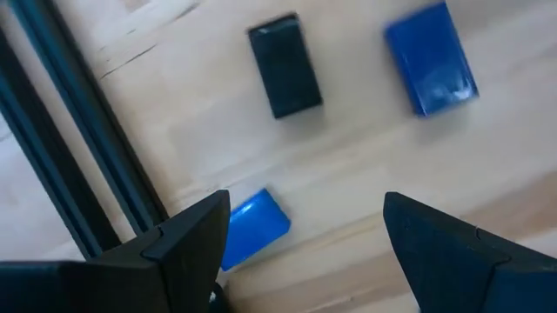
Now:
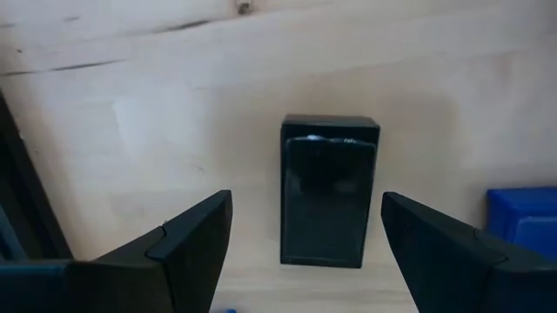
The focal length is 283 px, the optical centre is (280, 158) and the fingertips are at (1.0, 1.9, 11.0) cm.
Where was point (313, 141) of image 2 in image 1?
[265, 32]
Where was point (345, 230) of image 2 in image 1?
[301, 79]
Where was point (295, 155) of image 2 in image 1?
[258, 44]
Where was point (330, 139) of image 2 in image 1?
[272, 27]
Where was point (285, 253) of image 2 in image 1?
[274, 108]
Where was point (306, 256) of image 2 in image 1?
[286, 105]
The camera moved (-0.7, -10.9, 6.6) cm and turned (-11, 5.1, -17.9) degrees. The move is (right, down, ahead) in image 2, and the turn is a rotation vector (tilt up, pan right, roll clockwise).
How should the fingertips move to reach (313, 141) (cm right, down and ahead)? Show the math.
Same point in image 1: (265, 32)
Lens distortion: small
With the camera's turn undone = (265, 32) rotated by (11, -5.1, 17.9) degrees = (290, -42)
Parallax in y = -42 - 141 = -183 px
Pixels from centre = -42 - 158 = -200 px
Depth = (focal length * move down - pixels from centre * move ahead) / parallax = (283 * (-10.9) - (-200) * 6.6) / (-183) = (-3084.7 - (-1320)) / (-183) = -1764.7 / (-183) = 9.6 cm
Right of the camera = (x - centre x) * depth / focal length = (313 - 280) * 9.6 / 283 = 1.1 cm
Down from the camera = (y - centre y) * depth / focal length = (141 - 158) * 9.6 / 283 = -0.6 cm
Offset = (right, down, depth) - fingertips = (1.1, -0.6, 9.6) - (1.0, 1.9, 11.0) = (0.1, -2.5, -1.4) cm
Would closing now pinch that exact spot? no
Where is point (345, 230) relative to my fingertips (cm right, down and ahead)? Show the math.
Same point in image 1: (301, 79)
Lens distortion: small
With the camera's turn undone = (301, 79) rotated by (11, -5.1, 17.9) degrees = (310, 25)
Parallax in y = 25 - 230 = -205 px
Pixels from centre = 25 - 158 = -133 px
Depth = (focal length * move down - pixels from centre * move ahead) / parallax = (283 * (-10.9) - (-133) * 6.6) / (-205) = (-3084.7 - (-877.8)) / (-205) = -2206.9 / (-205) = 10.8 cm
Right of the camera = (x - centre x) * depth / focal length = (345 - 280) * 10.8 / 283 = 2.5 cm
Down from the camera = (y - centre y) * depth / focal length = (230 - 158) * 10.8 / 283 = 2.7 cm
Offset = (right, down, depth) - fingertips = (2.5, 2.7, 10.8) - (1.0, 1.9, 11.0) = (1.5, 0.8, -0.2) cm
Would closing now pinch that exact spot? yes
